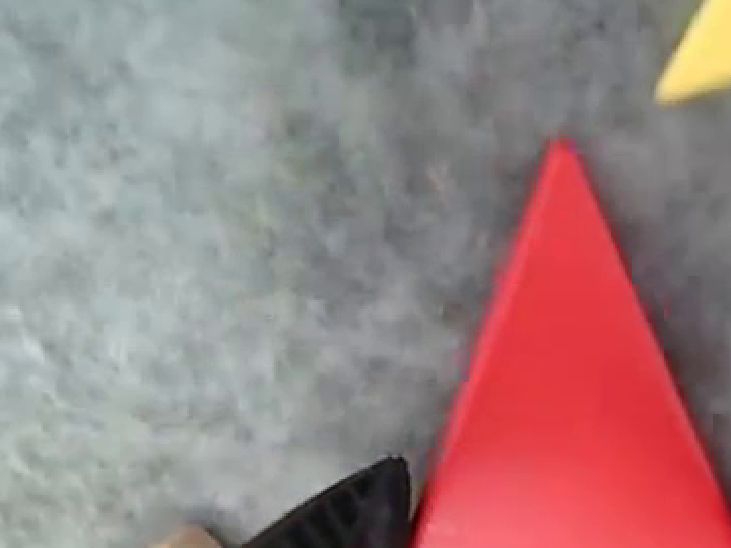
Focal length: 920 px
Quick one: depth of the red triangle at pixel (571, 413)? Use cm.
10.8
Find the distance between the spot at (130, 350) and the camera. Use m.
0.132
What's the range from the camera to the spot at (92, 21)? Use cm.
11.8
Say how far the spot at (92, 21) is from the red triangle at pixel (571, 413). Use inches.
2.9
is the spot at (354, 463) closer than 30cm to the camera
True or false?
True.
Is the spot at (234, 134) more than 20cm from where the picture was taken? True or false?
False.
